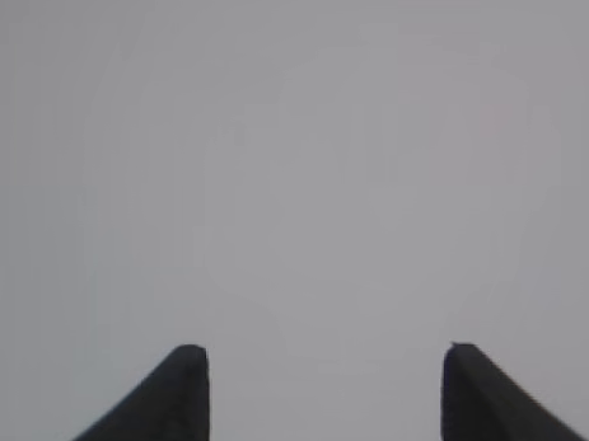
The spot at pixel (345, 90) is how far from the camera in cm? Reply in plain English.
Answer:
37.6 cm, roughly.
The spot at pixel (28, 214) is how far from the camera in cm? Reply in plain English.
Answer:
37.5 cm, roughly.
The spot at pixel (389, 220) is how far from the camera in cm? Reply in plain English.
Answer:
36.6 cm, roughly.
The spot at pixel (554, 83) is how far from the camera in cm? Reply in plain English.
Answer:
38.1 cm, roughly.
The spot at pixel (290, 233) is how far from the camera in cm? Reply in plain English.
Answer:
36.7 cm, roughly.
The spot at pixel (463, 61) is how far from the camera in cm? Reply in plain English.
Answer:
37.9 cm, roughly.
